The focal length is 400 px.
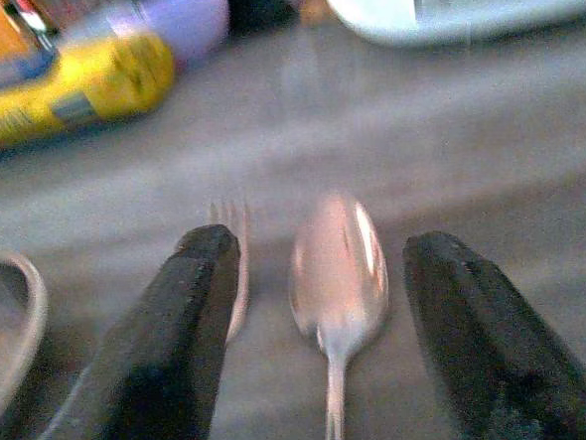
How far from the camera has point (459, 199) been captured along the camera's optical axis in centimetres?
18.6

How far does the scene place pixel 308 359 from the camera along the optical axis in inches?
5.73

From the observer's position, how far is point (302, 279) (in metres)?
0.171

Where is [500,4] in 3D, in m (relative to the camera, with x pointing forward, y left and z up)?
(0.276, -0.142, 0.148)

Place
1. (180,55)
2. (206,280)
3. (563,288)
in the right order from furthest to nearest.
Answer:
(180,55)
(563,288)
(206,280)

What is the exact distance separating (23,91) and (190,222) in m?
0.235

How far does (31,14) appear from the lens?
47.7 centimetres

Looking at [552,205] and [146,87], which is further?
[146,87]

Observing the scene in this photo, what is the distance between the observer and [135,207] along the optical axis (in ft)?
0.829

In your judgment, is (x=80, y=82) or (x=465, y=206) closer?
(x=465, y=206)

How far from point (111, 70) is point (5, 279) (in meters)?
0.201

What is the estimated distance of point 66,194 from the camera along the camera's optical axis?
292 millimetres

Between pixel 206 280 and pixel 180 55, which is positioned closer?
pixel 206 280

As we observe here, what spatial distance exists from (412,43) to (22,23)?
1.475 feet

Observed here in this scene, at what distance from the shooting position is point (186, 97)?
1.224ft

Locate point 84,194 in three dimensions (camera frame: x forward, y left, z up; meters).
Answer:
(0.284, 0.148, 0.018)

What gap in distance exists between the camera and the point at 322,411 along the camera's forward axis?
0.130m

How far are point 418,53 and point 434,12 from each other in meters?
0.032

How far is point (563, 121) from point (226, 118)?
22.3cm

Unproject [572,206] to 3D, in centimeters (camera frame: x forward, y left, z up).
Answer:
(16.7, -11.6, 0.6)

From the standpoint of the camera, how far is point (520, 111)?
225 millimetres

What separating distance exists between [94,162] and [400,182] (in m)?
0.243

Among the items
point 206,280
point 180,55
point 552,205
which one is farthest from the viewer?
point 180,55
